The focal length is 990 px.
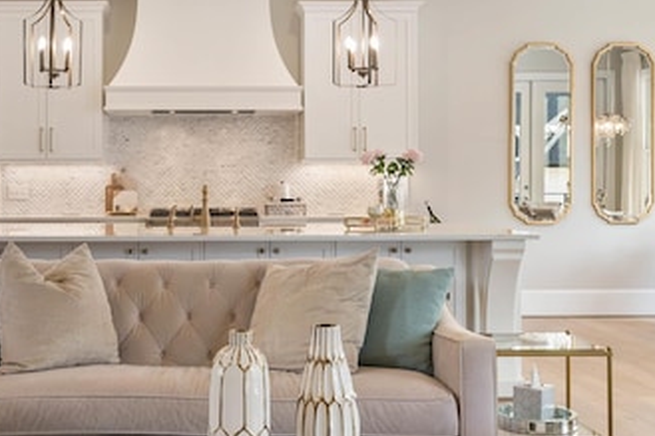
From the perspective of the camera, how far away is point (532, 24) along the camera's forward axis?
8089 millimetres

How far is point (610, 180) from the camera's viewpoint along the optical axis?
8.23 metres

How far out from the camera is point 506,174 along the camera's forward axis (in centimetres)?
809

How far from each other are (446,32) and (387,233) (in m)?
3.47

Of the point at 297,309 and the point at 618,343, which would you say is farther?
the point at 618,343

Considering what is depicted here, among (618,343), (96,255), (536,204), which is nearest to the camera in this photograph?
(96,255)

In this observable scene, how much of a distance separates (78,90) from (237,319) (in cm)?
432

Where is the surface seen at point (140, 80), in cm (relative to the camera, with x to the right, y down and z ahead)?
(-138, -102, 722)

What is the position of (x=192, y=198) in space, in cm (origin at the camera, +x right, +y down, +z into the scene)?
(-108, -16, 783)

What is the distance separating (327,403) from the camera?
7.13 feet

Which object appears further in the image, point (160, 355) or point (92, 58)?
point (92, 58)

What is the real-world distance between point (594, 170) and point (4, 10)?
4.80 m

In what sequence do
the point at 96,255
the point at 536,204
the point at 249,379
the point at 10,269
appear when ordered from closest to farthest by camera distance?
the point at 249,379
the point at 10,269
the point at 96,255
the point at 536,204

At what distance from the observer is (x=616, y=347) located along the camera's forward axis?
264 inches

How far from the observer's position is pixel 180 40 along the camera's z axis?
23.9 feet

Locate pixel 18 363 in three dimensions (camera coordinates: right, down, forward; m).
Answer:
(-1.02, 0.48, 3.21)

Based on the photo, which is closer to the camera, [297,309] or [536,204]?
[297,309]

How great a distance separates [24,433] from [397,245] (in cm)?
246

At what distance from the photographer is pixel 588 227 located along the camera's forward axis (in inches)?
324

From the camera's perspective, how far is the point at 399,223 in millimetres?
5244

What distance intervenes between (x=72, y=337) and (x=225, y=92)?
4.20 metres

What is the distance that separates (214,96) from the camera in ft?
23.9

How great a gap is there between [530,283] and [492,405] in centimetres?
512
